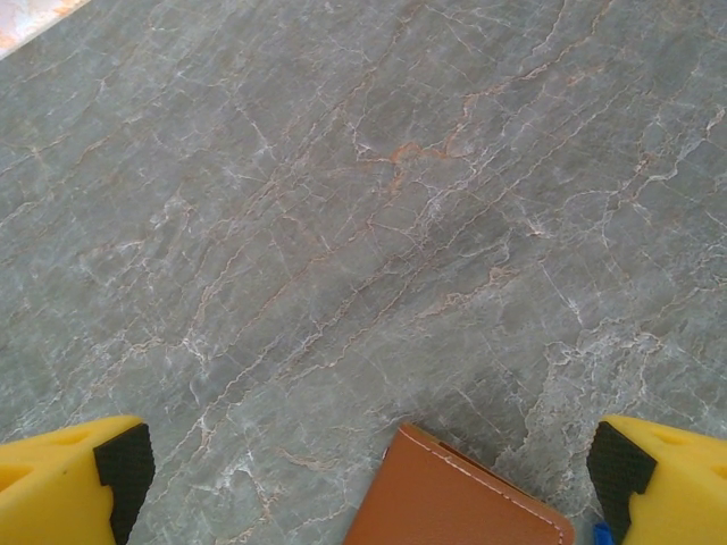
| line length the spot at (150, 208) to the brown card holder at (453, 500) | 9.3 inches |
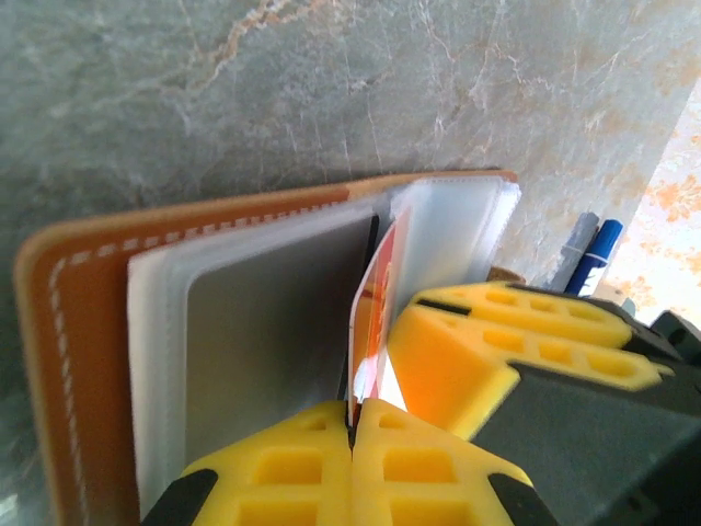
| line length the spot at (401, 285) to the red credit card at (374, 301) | 1.1 inches |
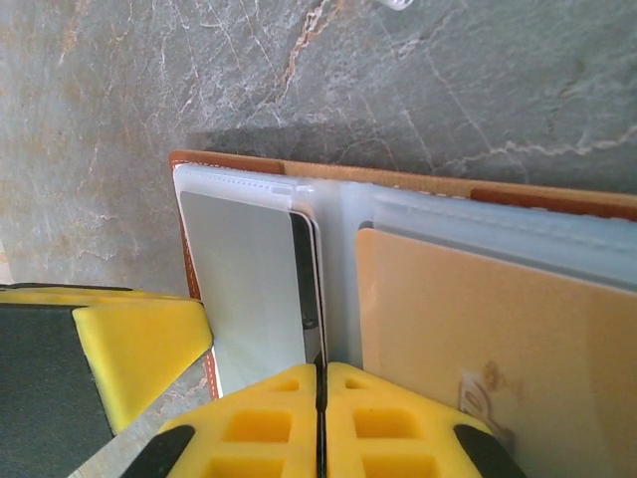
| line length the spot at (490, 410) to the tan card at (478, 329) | 0.6 inches |
